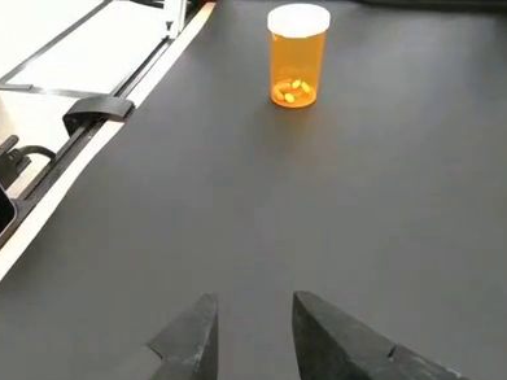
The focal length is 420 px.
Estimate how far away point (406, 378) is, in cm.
6.2
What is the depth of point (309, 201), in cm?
27.2
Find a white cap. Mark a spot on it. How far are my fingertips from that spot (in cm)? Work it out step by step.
Where the fingertips would meet: pixel (255, 307), depth: about 10.9 cm
White cap: pixel (297, 20), depth: about 31.1 cm
Forward = object depth - fingertip depth = 31.1 - 10.9 = 20.2 cm
Right of the fingertips: about 5.1 cm
Down from the fingertips: about -17.9 cm
Distance = sqrt(forward^2 + right^2 + down^2) = sqrt(20.2^2 + 5.1^2 + (-17.9)^2) = 27.5 cm
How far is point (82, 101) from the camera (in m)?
0.369
